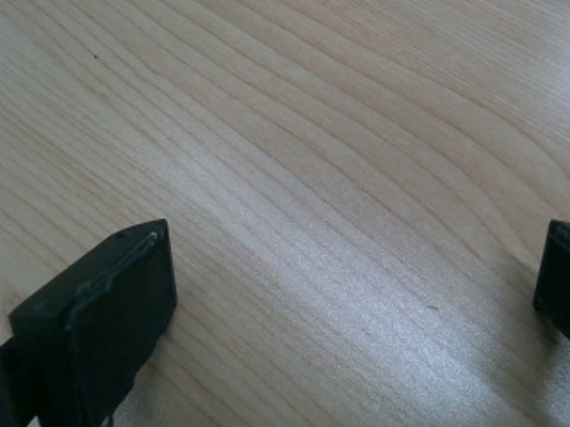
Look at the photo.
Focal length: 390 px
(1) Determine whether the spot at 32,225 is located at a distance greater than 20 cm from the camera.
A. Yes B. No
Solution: B.
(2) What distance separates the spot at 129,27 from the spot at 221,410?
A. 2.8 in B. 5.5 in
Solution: B.
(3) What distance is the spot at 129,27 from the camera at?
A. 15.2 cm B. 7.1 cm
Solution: A.
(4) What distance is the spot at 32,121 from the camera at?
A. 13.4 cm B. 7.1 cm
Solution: A.
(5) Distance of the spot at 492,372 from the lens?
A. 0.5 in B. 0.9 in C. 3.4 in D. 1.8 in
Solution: C.
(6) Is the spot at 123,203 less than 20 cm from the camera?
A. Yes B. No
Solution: A.
